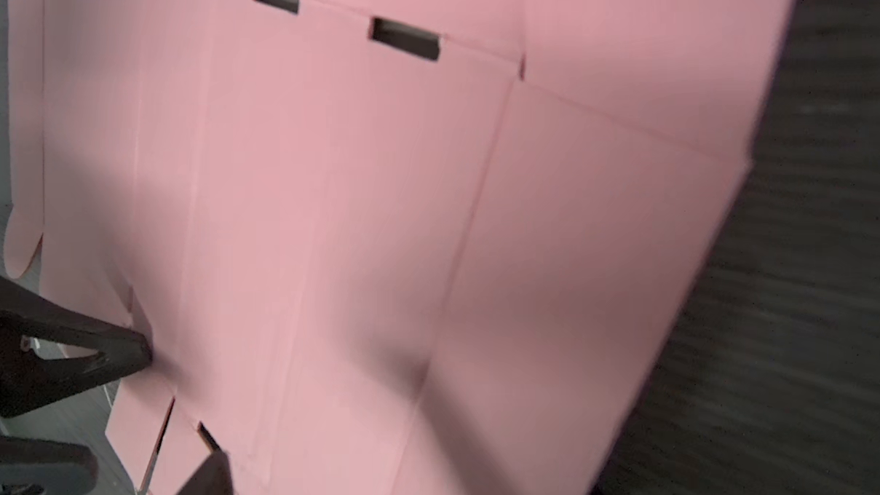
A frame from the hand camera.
Find the offset of the pink cut-out sheet at pixel 397,244 from the fingertip point, expressed in the gripper frame. Reply in plain English.
Answer: To get to the pink cut-out sheet at pixel 397,244: 0.1 in to the right, 1.2 in up and 1.1 in forward.
